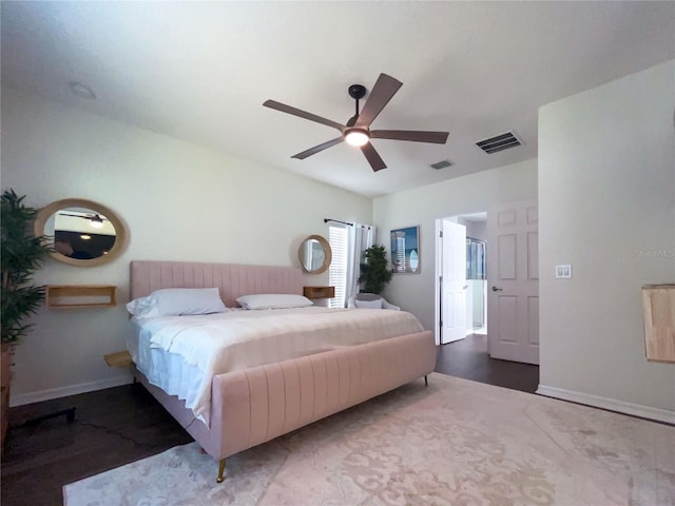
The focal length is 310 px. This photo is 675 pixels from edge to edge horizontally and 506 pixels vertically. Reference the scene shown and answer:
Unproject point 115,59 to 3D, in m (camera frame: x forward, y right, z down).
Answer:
(2.26, -1.63, -1.42)

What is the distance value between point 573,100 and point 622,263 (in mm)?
1487

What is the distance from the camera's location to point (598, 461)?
1.80 meters

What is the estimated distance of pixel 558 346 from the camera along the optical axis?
278cm

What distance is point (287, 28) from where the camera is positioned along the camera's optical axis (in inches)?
78.5

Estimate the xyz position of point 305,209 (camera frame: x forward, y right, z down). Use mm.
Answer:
(4844, -506, -689)

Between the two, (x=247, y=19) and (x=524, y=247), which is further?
(x=524, y=247)

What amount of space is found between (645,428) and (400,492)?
1.98 m

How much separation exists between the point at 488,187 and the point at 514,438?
3448 millimetres

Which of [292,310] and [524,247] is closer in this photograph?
[292,310]

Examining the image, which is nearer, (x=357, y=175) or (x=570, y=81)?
(x=570, y=81)

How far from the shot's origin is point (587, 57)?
2.25 m

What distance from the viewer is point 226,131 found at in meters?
3.37

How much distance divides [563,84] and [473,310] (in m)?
5.20

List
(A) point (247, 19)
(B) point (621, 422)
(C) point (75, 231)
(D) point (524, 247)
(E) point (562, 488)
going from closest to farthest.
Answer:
(E) point (562, 488)
(A) point (247, 19)
(B) point (621, 422)
(C) point (75, 231)
(D) point (524, 247)

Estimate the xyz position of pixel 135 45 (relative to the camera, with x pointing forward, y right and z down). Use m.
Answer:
(2.13, -1.40, -1.44)

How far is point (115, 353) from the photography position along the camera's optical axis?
295 cm

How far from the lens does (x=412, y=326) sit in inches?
119

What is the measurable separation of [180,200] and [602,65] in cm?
411

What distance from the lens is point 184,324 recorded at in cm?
219

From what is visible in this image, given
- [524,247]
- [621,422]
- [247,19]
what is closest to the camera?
[247,19]

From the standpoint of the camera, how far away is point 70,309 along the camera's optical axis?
9.26 ft

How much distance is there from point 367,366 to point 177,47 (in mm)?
2682
